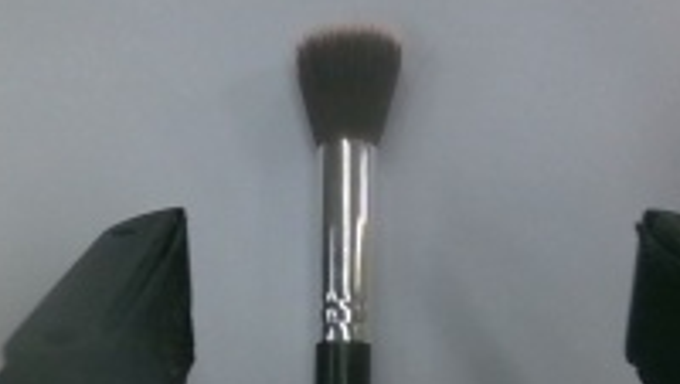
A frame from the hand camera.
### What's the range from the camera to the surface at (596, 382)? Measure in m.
Approximately 0.153 m.

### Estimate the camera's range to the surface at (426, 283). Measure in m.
Approximately 0.165 m.

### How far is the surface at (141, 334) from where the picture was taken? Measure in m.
Approximately 0.079 m.

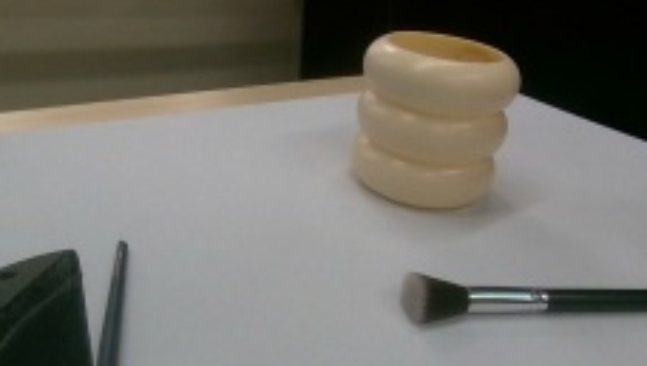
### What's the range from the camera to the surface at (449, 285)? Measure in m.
Approximately 0.300 m.

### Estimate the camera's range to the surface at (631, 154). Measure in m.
Approximately 0.571 m.

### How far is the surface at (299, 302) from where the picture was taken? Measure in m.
Approximately 0.298 m.

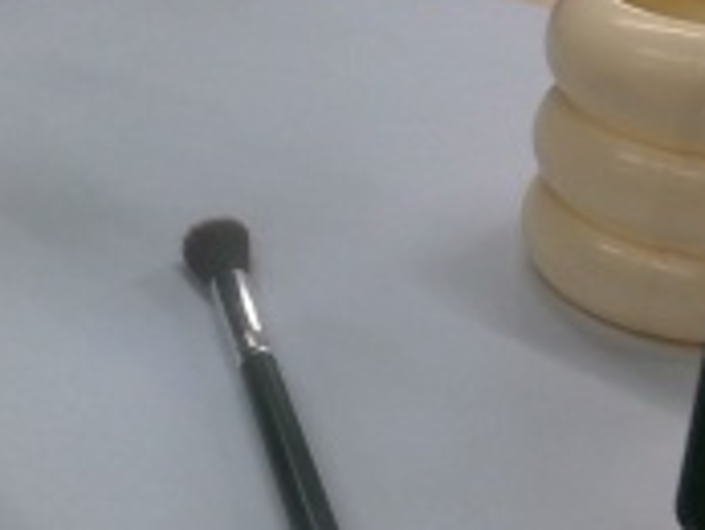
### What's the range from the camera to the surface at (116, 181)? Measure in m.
Approximately 0.383 m.

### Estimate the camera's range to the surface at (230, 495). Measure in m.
Approximately 0.240 m.

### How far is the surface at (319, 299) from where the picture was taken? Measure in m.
Approximately 0.314 m.

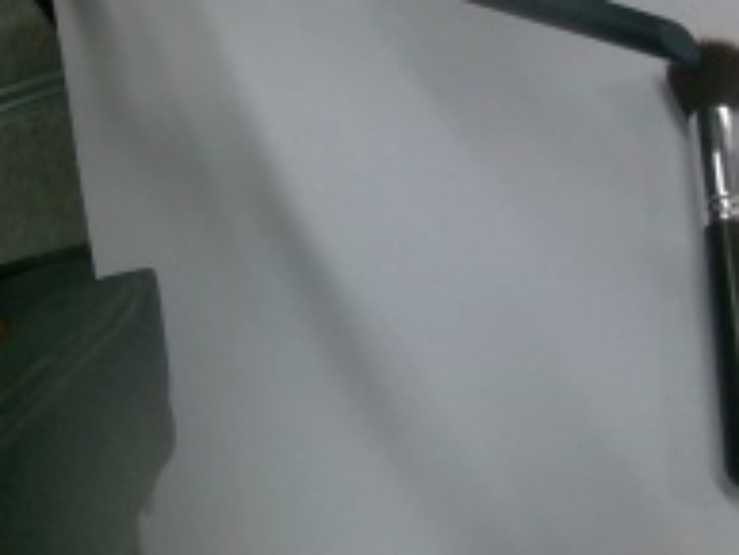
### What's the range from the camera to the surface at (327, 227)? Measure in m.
Approximately 0.251 m.

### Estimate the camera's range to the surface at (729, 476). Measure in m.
Approximately 0.184 m.

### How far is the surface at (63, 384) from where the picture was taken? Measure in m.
Approximately 0.074 m.

